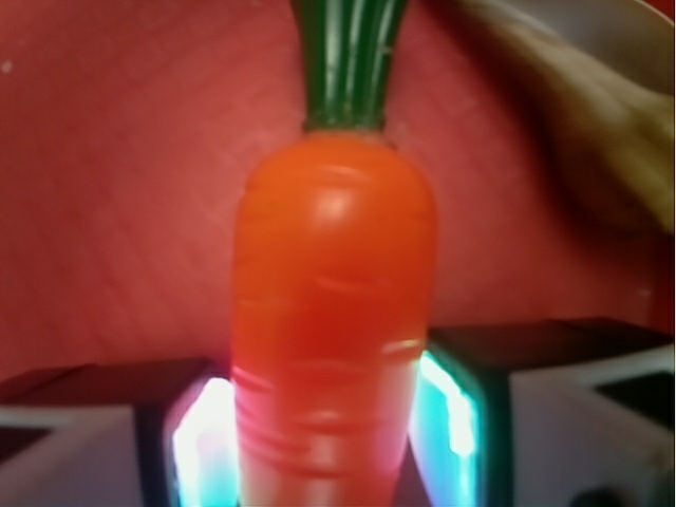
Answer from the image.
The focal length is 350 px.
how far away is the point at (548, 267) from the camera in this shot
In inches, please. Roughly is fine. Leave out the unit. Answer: 3
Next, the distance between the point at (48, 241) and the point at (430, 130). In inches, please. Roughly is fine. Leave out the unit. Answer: 4
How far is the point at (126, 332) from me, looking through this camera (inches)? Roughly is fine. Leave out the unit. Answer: 3
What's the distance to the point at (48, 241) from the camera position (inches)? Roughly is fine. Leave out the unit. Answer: 3
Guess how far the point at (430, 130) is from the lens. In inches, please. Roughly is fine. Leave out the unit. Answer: 3
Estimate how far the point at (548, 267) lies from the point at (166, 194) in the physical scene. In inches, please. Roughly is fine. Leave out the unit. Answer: 3
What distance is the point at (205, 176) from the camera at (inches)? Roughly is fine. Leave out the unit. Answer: 3
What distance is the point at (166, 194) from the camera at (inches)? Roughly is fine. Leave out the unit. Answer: 3
